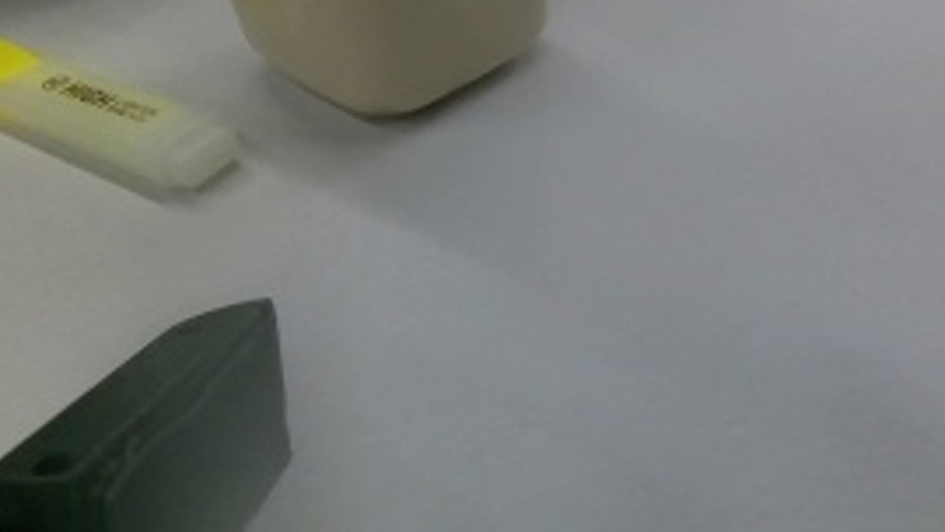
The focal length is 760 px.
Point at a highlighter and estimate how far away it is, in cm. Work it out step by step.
Position in the image: (110, 127)
Edge pixels: (59, 154), (90, 72)
Apparent size = √((90 - 59)² + (154 - 72)²) = 88 px
Physical size ≈ 2.6 cm
Distance = focal length × physical size / apparent size = 760 × 2.6 / 88 = 22.5 cm
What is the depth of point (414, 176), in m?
0.21
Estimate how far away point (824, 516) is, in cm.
13.8
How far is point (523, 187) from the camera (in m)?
0.21
